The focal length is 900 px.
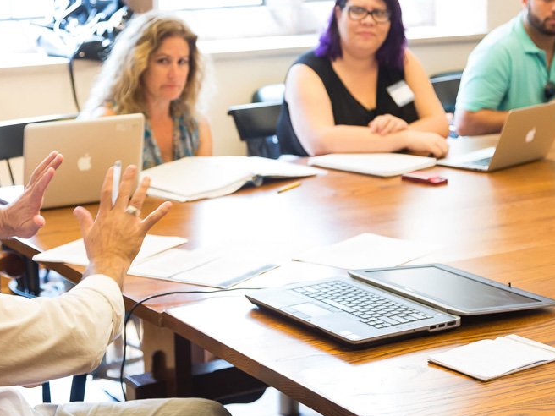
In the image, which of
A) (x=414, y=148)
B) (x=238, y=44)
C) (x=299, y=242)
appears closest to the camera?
(x=299, y=242)

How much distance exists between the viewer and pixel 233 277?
6.09ft

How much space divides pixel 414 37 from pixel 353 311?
4276 mm

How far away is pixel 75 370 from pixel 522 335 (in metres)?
0.75

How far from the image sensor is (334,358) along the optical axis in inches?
57.3

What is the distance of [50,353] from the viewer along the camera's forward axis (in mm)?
1277

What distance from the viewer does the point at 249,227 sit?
7.52 feet

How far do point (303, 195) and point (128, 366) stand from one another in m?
0.98

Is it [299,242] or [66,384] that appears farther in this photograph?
[66,384]

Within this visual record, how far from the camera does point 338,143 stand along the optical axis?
3206 mm

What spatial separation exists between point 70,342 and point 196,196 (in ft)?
4.29

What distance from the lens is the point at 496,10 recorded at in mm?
5876

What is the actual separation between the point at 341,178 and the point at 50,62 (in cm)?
222

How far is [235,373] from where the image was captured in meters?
2.14

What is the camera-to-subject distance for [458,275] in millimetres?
1798

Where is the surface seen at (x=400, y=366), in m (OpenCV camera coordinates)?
(0.19, 0.25, 1.42)

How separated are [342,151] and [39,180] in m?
1.55

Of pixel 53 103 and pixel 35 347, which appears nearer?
pixel 35 347

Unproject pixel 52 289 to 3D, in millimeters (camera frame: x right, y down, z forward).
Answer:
(-753, 274, 2966)

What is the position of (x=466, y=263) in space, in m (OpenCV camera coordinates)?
(0.40, 0.12, 1.96)

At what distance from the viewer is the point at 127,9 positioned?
4.51 m

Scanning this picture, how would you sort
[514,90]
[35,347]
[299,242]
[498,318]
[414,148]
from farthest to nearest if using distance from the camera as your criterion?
[514,90] → [414,148] → [299,242] → [498,318] → [35,347]

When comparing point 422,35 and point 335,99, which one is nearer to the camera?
point 335,99
